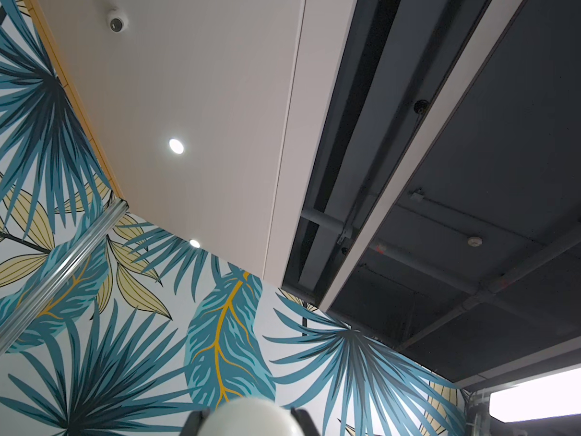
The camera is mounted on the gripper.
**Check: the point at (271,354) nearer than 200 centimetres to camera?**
Yes.

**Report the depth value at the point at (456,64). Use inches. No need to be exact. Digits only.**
55

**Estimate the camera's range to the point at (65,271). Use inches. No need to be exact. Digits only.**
30

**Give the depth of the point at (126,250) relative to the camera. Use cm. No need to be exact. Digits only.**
83

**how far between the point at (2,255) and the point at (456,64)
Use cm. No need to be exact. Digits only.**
159

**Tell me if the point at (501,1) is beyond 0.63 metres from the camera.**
Yes.

